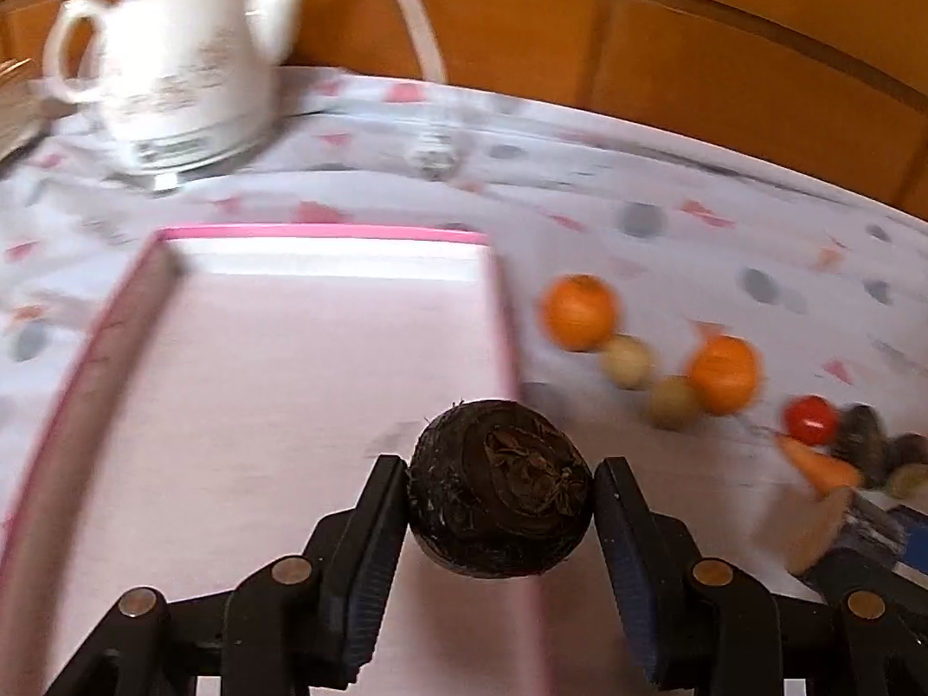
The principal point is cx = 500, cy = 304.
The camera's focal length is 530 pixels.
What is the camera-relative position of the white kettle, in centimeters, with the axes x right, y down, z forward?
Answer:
(-20.8, -19.2, 28.3)
